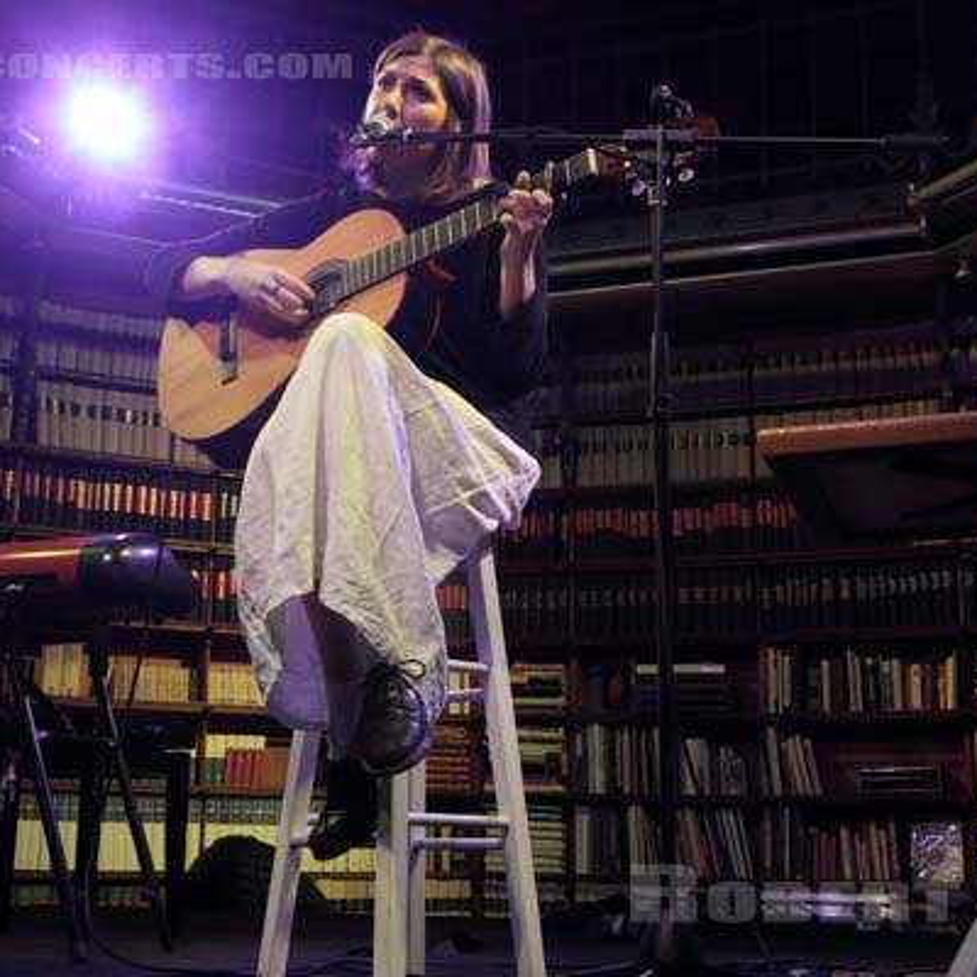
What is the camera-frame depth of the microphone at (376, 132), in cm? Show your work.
Edges: (349, 137), (411, 132)
True size across the view ≈ 8.3 cm
Size in pixels = √((411 - 349)² + (137 - 132)²) = 62 px
Focal length ≈ 1390 px
Depth = focal length · true size / size in pixels = 1390 · 8.3 / 62 = 186.1 cm
